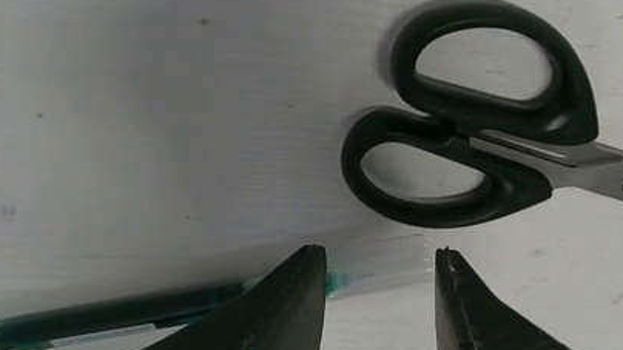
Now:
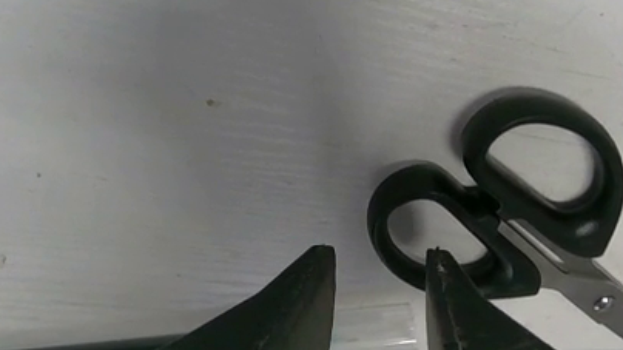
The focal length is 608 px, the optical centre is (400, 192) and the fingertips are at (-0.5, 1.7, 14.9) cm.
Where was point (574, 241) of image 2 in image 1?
[555, 133]
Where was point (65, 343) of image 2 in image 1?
[74, 302]
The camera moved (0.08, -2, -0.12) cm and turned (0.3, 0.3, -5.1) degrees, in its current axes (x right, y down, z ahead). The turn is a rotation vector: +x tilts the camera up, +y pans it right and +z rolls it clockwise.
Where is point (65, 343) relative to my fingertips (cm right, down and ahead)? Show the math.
In image 1: (74, 302)
Lens distortion: small
Corrected for the turn = (74, 302) rotated by (-0.3, -0.3, 5.1) degrees = (61, 276)
Parallax in y = 276 - 343 = -67 px
Pixels from centre = 276 - 192 = 84 px
Depth = (focal length * move down - pixels from centre * move ahead) / parallax = (608 * (-2) - 84 * (-0.12)) / (-67) = (-1216 - (-10.08)) / (-67) = -1205.92 / (-67) = 18.0 cm
Right of the camera = (x - centre x) * depth / focal length = (65 - 400) * 18.0 / 608 = -9.9 cm
Down from the camera = (y - centre y) * depth / focal length = (343 - 192) * 18.0 / 608 = 4.5 cm
From the fingertips = (right, down, depth) - fingertips = (-9.9, 4.5, 18.0) - (-0.5, 1.7, 14.9) = (-9.4, 2.8, 3.1) cm
If I closed now, would that point be between the fingertips? no
